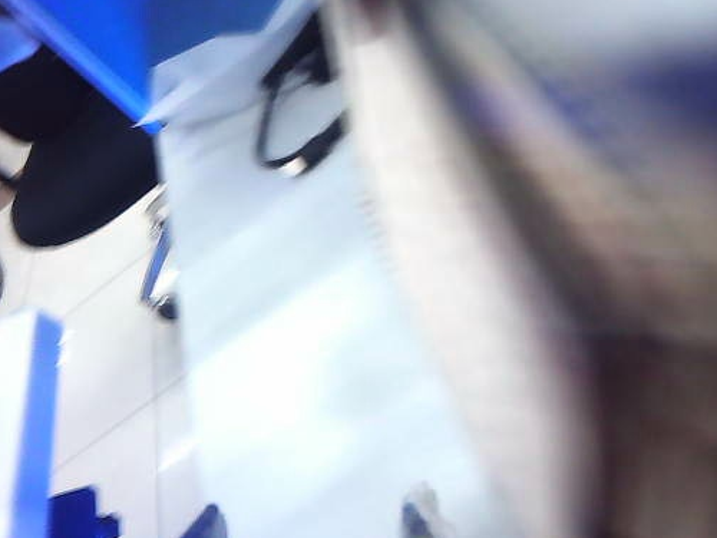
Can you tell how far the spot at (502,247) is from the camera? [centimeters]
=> ~19.9 cm
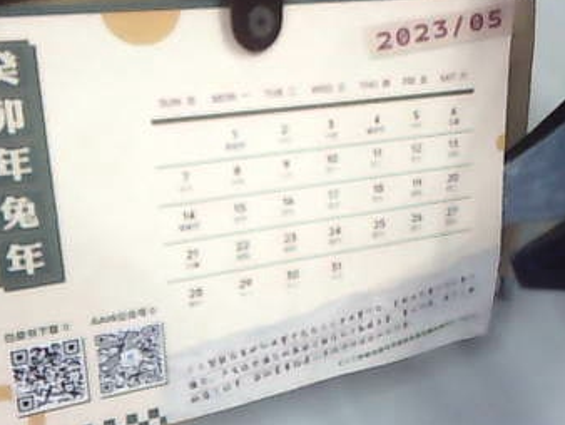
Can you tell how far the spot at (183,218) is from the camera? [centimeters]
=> ~19.7 cm
